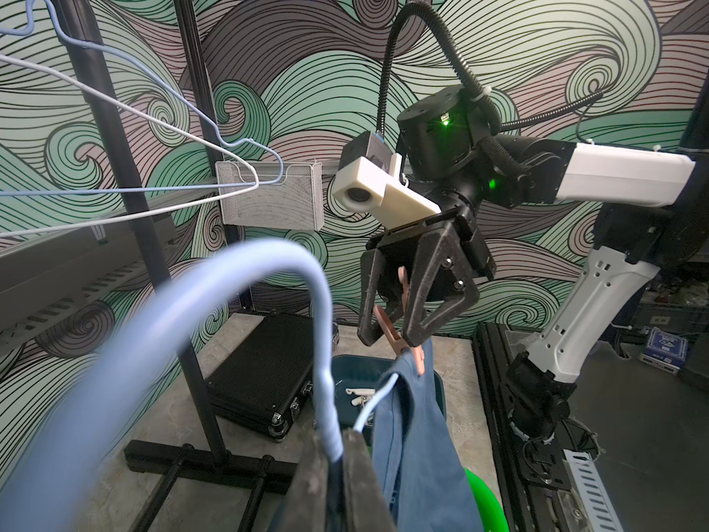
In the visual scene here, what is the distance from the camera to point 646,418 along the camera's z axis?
1.981 ft

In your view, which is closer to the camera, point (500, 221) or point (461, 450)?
point (461, 450)

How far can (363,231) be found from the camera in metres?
0.827

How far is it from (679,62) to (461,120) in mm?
610

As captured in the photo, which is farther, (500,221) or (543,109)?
(500,221)

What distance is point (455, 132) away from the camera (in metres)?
0.274

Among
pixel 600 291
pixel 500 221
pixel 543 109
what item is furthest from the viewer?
pixel 500 221

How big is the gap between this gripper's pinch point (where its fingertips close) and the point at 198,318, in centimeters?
7.3

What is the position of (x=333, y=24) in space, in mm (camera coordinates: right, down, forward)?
(-46, -480, 641)

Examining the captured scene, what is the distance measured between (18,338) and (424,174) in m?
0.477

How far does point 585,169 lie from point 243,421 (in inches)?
25.29

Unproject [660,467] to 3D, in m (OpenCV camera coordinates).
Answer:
(0.501, 0.311, 0.527)

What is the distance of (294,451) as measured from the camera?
54.6 cm

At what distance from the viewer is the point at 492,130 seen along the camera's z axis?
29.1 cm

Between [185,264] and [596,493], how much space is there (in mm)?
917

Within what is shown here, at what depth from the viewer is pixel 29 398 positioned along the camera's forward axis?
0.436 meters

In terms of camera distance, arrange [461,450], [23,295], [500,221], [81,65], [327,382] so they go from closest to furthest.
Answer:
[327,382] < [81,65] < [23,295] < [461,450] < [500,221]

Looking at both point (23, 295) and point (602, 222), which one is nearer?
point (23, 295)

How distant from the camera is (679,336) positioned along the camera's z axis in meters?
0.736

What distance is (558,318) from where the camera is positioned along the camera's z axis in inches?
19.74

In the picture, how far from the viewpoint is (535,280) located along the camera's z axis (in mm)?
794

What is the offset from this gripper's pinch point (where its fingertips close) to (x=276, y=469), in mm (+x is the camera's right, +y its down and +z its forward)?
(-123, 265, 387)

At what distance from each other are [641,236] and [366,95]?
1.789ft

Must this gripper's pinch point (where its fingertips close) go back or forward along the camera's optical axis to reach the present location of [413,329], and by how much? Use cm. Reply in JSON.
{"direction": "forward", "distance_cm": 11.3}

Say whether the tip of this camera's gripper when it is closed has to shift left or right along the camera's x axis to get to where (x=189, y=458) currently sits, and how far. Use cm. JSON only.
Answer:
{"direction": "left", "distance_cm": 28.5}

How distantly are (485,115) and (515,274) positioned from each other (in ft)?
1.988

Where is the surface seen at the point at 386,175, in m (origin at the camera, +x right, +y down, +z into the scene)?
(0.023, -0.063, 0.227)
